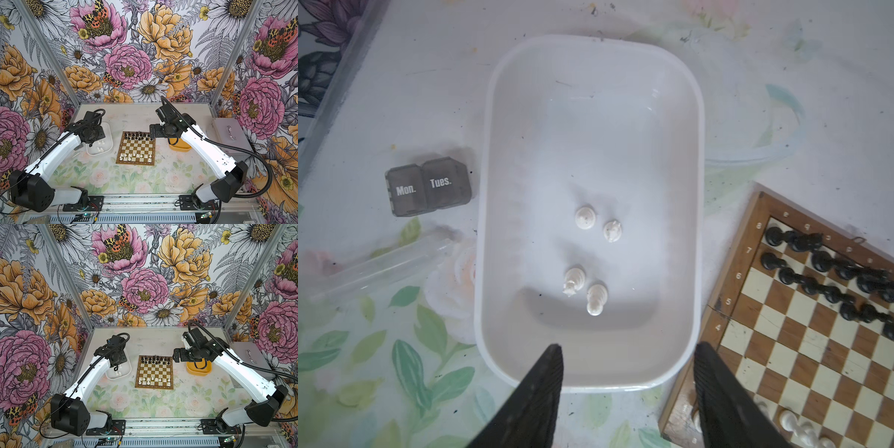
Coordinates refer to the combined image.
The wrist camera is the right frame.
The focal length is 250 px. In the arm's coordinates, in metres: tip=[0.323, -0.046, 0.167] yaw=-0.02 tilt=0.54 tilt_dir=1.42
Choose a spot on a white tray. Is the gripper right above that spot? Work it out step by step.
White tray: pixel (591, 115)
Where the gripper would land: (615, 283)
Error right in the image ≈ -0.024 m
Error up in the image ≈ 0.155 m
Image right, in the arm's axes = (cos(yaw), sin(yaw)) = (cos(-0.02), sin(-0.02)) = (1.000, -0.020)
Image up, in the arm's axes = (-sin(yaw), cos(yaw)) = (0.020, 1.000)
Move = error right * image right + error up * image up = -0.024 * (1.000, -0.020) + 0.155 * (0.020, 1.000) = (-0.021, 0.155) m
Target = tip + move = (0.323, -0.046) + (-0.021, 0.155) = (0.302, 0.109) m
Length of the move = sqrt((-0.021)^2 + 0.155^2) = 0.156 m
Lined up (within 0.02 m)? 0.156 >= 0.02, so no
